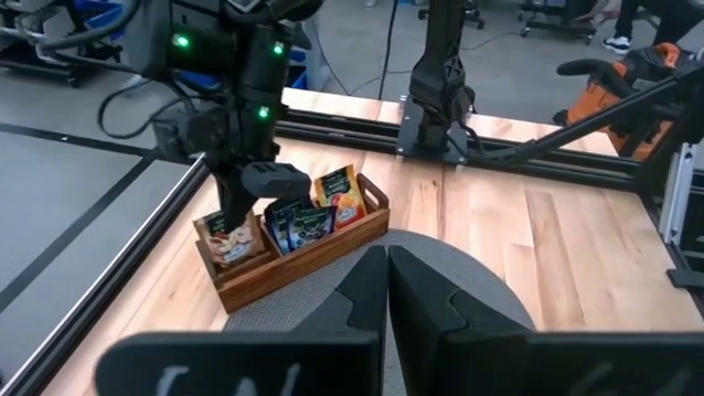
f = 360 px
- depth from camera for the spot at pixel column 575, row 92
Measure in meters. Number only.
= 2.678
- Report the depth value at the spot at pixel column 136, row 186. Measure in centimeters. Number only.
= 179.2
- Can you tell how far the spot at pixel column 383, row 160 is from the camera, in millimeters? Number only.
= 650
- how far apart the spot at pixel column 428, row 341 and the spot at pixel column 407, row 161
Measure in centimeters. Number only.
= 59.6
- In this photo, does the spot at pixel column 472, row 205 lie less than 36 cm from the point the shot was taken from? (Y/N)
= N.
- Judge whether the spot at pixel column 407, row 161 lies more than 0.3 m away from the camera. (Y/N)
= Y.
